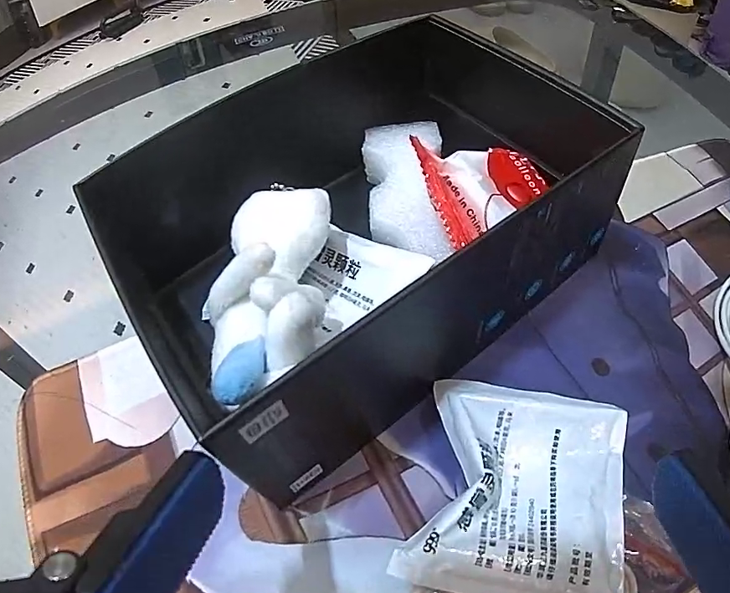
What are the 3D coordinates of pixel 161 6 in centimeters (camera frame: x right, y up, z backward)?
(-73.8, 99.2, -148.0)

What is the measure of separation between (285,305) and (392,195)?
8.7 centimetres

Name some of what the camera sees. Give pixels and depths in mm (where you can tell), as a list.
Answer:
- white plush toy [272,285]: 151 mm
- black open box [410,352]: 148 mm
- white printed sachet [527,503]: 148 mm
- glass table [25,218]

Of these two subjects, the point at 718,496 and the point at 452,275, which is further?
the point at 452,275

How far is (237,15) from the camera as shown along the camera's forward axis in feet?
4.395

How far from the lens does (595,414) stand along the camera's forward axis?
0.165 meters

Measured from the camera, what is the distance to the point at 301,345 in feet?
0.482

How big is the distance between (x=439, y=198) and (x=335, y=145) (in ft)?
0.246

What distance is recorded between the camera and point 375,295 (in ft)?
0.636

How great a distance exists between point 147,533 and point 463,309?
4.30 inches

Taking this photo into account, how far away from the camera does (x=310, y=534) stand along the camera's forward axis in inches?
6.36

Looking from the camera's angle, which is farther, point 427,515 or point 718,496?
point 427,515

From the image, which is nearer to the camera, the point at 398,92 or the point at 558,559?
the point at 558,559

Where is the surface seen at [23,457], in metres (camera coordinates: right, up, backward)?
(-0.154, -0.068, -0.183)

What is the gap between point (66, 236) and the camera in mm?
879

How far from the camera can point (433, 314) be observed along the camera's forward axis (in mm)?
143

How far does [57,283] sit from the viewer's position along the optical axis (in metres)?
0.812

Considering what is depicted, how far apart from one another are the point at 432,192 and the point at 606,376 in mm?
99
